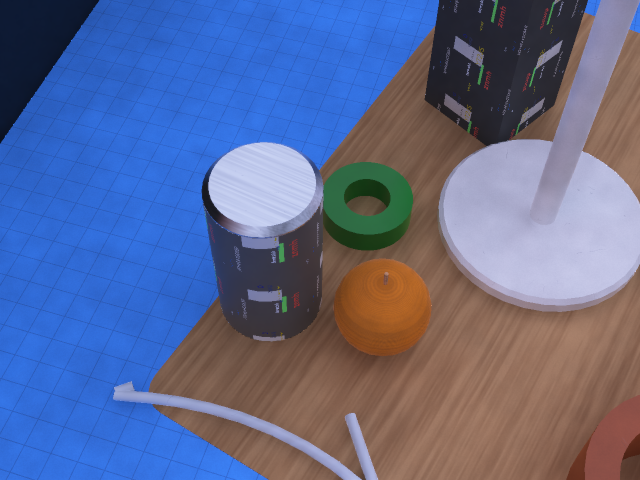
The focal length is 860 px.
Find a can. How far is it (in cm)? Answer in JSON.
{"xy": [266, 238], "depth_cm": 45.1}
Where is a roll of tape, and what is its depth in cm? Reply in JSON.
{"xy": [362, 226], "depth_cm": 57.6}
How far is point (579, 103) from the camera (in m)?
0.491
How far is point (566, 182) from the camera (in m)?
0.548
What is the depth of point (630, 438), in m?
0.461
